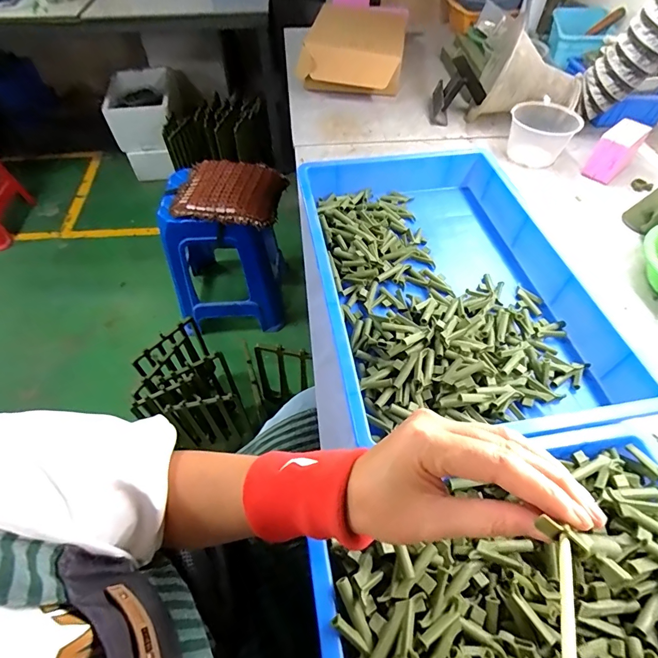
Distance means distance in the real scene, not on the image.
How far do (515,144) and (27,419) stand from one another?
1.00m

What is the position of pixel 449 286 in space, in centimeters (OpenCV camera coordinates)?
(19.5, -6.9, 63.9)

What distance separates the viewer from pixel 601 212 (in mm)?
792

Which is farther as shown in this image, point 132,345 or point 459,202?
point 132,345

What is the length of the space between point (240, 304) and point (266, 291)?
0.11 meters

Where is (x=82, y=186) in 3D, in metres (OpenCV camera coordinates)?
(-1.310, -0.756, 2.087)

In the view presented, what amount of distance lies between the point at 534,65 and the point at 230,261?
124.4cm

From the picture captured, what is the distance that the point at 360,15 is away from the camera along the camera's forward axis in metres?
1.05

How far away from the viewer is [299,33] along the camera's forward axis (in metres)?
1.26

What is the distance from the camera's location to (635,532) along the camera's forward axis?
36.3 centimetres

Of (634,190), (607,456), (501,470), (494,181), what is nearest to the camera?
(501,470)

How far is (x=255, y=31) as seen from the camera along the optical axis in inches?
63.87

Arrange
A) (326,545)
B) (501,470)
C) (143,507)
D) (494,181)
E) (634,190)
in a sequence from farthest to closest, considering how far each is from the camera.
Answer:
(634,190), (494,181), (326,545), (143,507), (501,470)

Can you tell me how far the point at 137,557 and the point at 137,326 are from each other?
5.546ft

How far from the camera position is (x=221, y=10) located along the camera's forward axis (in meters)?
1.55

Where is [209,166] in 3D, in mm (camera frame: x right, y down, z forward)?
(-383, -522, 1258)

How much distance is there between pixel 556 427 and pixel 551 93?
837 mm

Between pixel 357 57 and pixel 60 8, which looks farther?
pixel 60 8

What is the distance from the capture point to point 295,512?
269 mm

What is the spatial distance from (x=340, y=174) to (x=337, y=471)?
0.62m

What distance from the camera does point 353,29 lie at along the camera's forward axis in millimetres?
1049

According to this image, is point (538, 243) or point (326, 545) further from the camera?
point (538, 243)

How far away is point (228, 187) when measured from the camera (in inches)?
46.63
